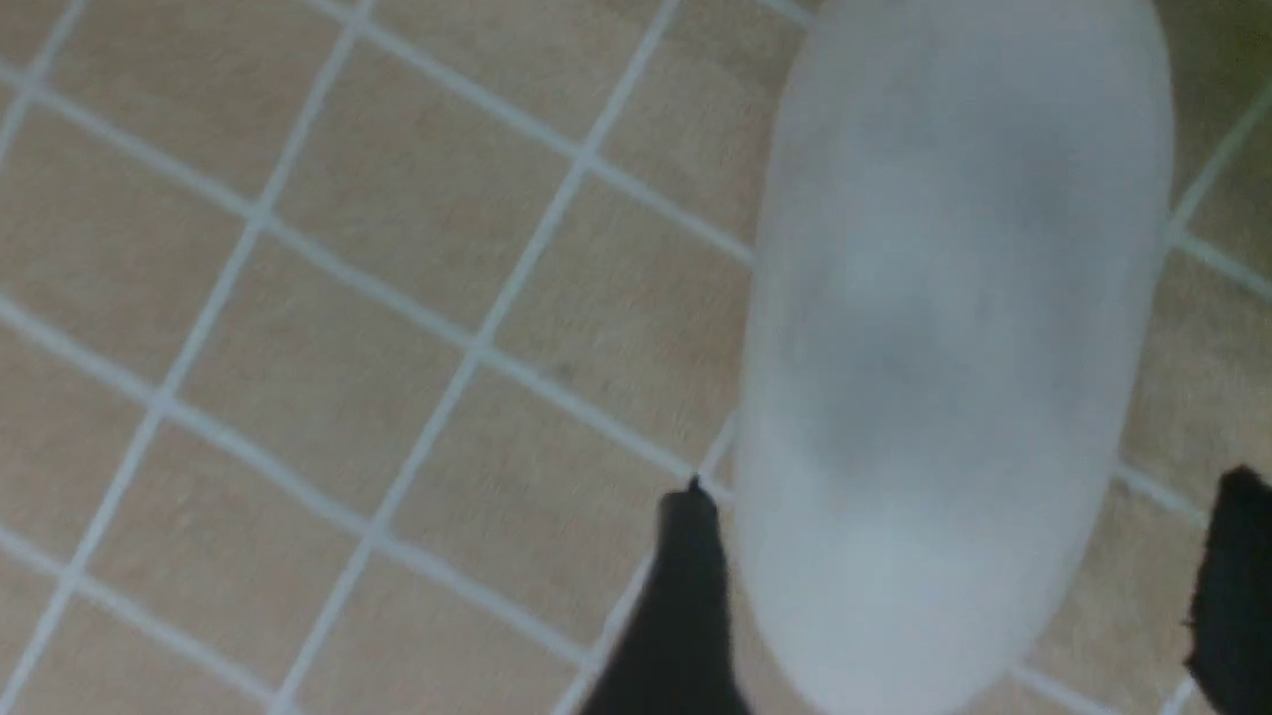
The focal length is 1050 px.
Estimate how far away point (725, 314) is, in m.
0.201
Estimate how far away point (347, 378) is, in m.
0.208
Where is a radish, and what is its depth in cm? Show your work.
Pixel: (961, 230)
Opposite edges: (753, 282), (1146, 331)
Size in pixels = √((1146 − 753)² + (331 − 282)²) = 396 px
Physical size ≈ 6.0 cm
Distance = focal length × physical size ÷ size in pixels = 1050 × 6.0 ÷ 396 = 15.9 cm
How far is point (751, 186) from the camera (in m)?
0.198
